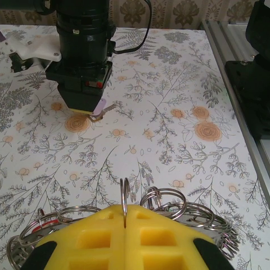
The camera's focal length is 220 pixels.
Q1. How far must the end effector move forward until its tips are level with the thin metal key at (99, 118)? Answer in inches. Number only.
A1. 10.3

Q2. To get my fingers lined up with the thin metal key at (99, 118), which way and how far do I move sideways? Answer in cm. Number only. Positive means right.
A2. -3.7

